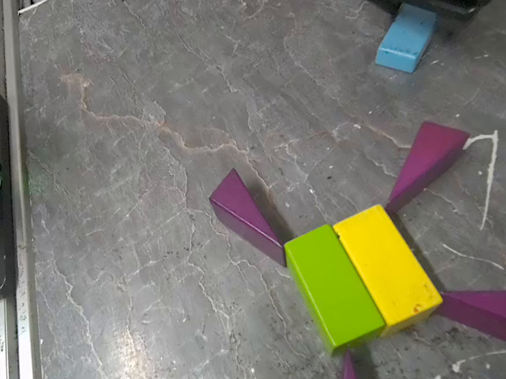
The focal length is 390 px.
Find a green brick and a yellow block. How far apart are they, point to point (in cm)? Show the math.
Green brick: at (350, 321), depth ≈ 19.9 cm
Yellow block: at (392, 273), depth ≈ 20.4 cm
Difference in the image plane ≈ 3.3 cm
Depth difference = 20.4 − 19.9 = 0.5 cm
Total distance = √(difference in the image plane² + depth difference²) = √(3.3² + 0.5²) = 3.3 cm
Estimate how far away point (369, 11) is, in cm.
32.0
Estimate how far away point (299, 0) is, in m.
0.34
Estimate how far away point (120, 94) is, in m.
0.34
